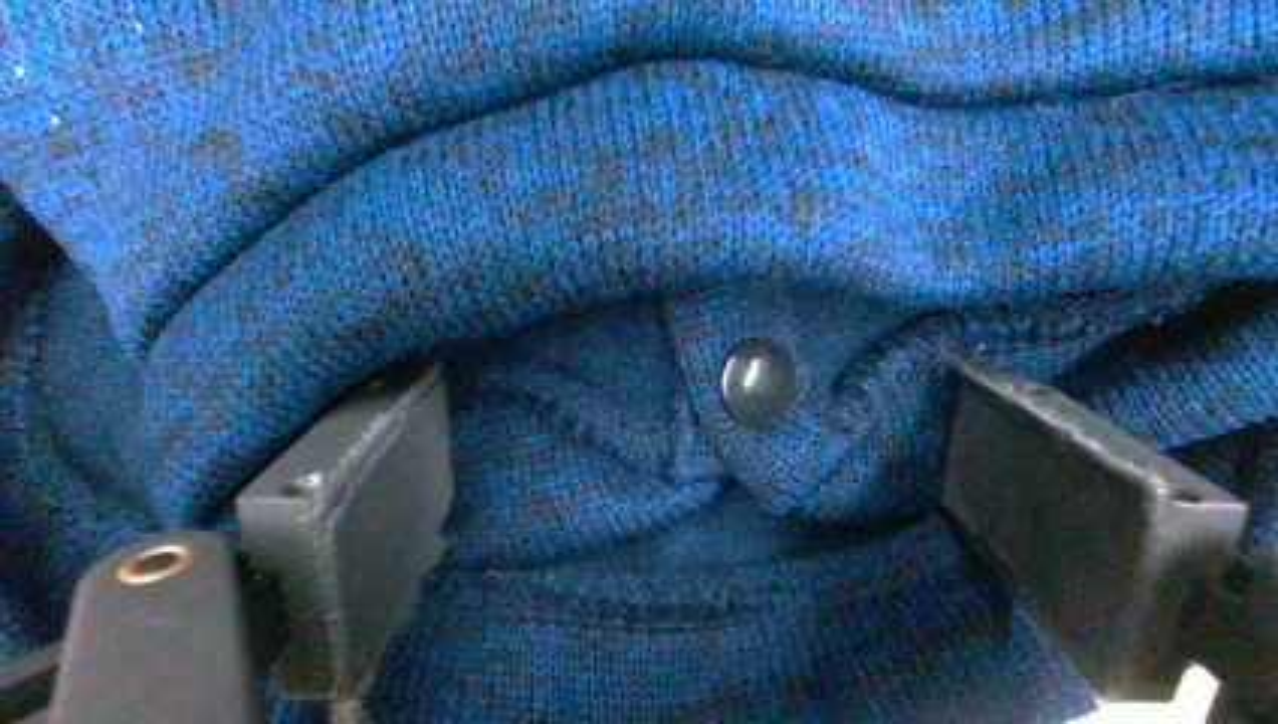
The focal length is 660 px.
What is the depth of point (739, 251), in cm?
7.0
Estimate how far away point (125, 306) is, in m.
0.077
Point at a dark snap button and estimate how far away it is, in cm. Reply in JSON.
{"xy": [758, 384], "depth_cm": 8.8}
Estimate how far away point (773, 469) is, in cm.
8.7
